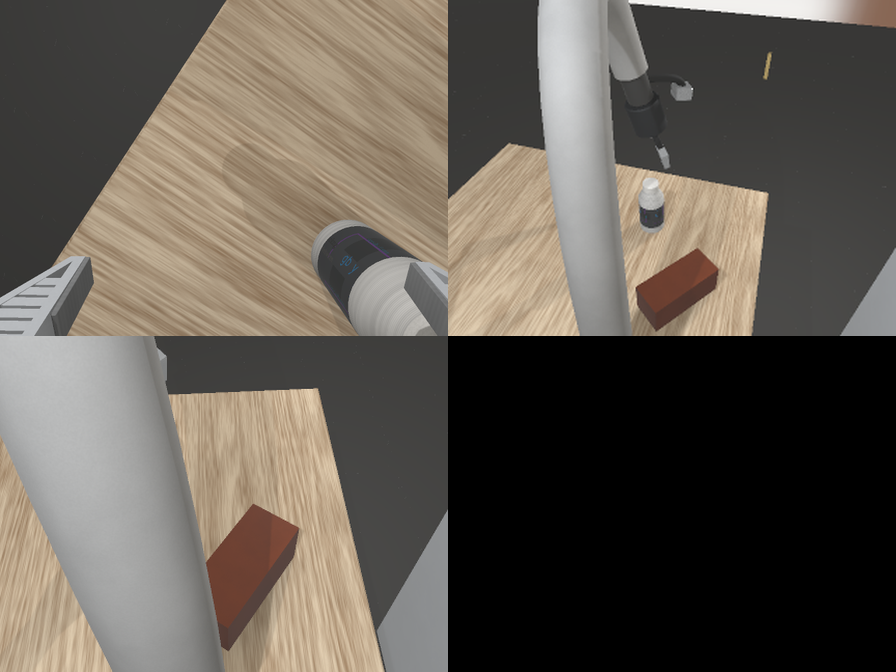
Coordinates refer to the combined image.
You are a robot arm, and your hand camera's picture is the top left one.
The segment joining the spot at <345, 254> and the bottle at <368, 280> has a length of 0.030 m.
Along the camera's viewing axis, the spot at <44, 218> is 1.153 m out.
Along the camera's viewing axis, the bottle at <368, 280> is 0.158 m out.
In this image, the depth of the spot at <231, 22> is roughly 0.212 m.
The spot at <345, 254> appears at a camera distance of 0.187 m.
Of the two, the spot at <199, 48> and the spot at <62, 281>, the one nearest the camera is the spot at <62, 281>.
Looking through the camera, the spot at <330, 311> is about 0.237 m away.
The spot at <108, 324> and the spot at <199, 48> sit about 0.191 m from each other.
